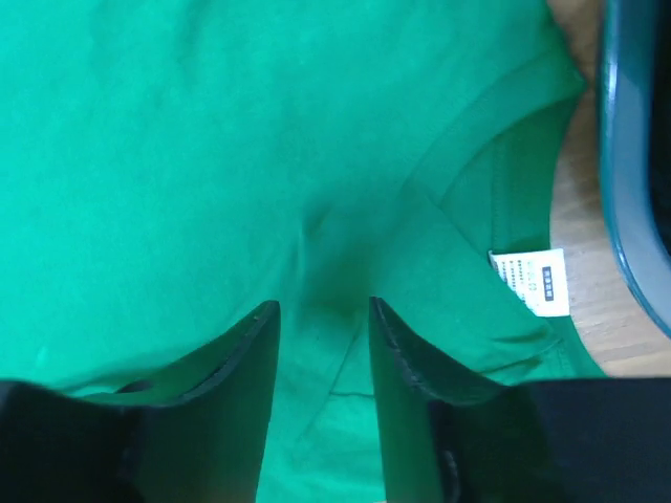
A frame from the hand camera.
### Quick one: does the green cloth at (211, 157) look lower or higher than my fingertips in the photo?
higher

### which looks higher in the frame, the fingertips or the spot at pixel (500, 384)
the fingertips

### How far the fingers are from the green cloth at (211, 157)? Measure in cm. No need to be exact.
10 centimeters

